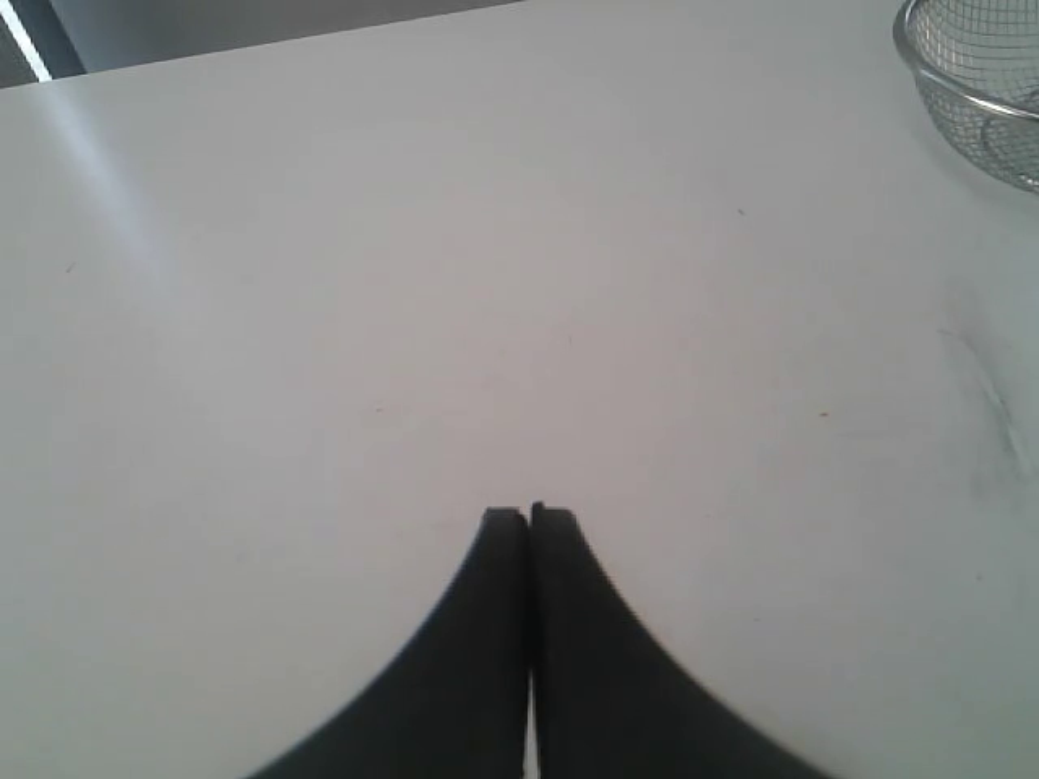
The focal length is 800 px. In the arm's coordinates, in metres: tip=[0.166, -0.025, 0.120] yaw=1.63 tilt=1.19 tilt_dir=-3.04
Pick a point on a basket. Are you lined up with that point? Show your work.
Basket: pixel (968, 52)
Where the gripper would land if lowered vertically: below the picture
Error right in the picture ≈ 0.226 m
Error up in the picture ≈ 0.352 m
Picture right, in the arm's axes = (cos(yaw), sin(yaw)) = (cos(1.63), sin(1.63)) = (-0.059, 0.998)
Picture up, in the arm's axes = (-sin(yaw), cos(yaw)) = (-0.998, -0.059)
Move = error right × picture right + error up × picture up = 0.226 × (-0.059, 0.998) + 0.352 × (-0.998, -0.059) = (-0.365, 0.205) m
Target = tip + move = (0.166, -0.025) + (-0.365, 0.205) = (-0.199, 0.180) m
Distance to move = √((-0.365)² + 0.205²) = 0.419 m
Lined up (within 0.02 m)? 0.419 ≥ 0.02, so no
